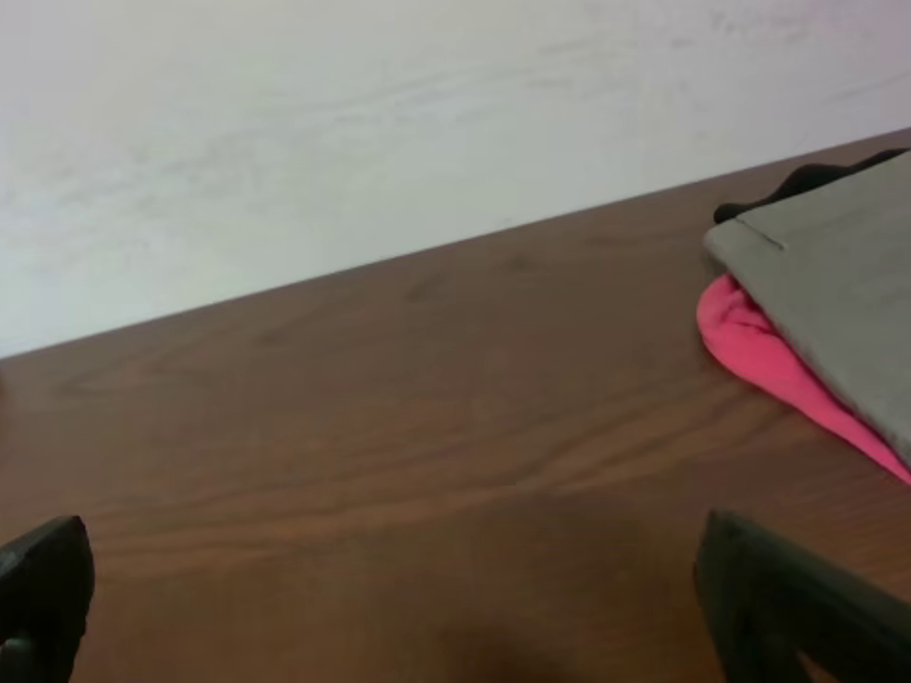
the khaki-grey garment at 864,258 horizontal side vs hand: right
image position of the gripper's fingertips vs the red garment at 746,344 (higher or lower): lower
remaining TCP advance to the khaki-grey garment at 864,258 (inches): 11
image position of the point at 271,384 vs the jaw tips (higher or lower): higher
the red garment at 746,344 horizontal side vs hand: right
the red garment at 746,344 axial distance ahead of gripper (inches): 10
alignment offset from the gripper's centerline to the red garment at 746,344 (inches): right by 8 and down by 3
